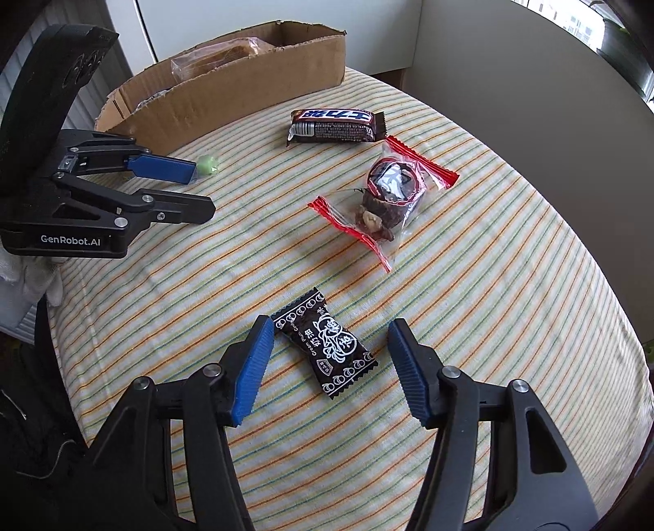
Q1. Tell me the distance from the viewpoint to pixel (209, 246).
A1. 14.2 cm.

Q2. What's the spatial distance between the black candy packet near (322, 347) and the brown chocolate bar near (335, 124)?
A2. 15.0 cm.

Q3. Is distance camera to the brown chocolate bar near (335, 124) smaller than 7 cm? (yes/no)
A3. No.

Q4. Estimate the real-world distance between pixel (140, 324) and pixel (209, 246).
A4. 6.8 cm.

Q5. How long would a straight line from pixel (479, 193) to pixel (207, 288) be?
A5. 19.3 cm.

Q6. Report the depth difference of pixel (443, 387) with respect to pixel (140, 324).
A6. -5.0 cm.

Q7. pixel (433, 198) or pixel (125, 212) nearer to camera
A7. Pixel (125, 212).

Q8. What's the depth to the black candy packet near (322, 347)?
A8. 11.1 cm.

